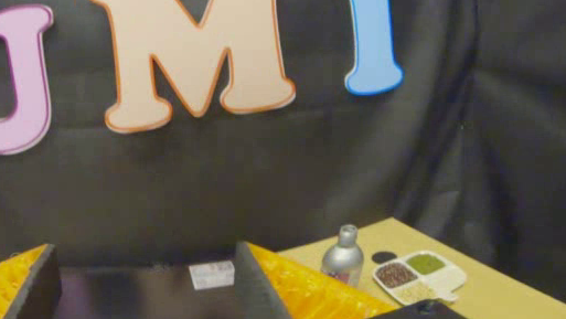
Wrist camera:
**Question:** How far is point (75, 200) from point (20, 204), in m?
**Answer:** Estimated: 0.109 meters.

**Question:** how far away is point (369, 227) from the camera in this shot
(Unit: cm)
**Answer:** The camera is 81.3 centimeters from point (369, 227).

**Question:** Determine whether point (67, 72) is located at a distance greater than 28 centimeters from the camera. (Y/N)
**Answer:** Y

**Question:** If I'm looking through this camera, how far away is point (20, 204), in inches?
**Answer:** Approximately 20.6 inches.

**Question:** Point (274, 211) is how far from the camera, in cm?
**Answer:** 73.3 centimeters.

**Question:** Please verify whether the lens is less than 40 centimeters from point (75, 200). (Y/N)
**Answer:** N

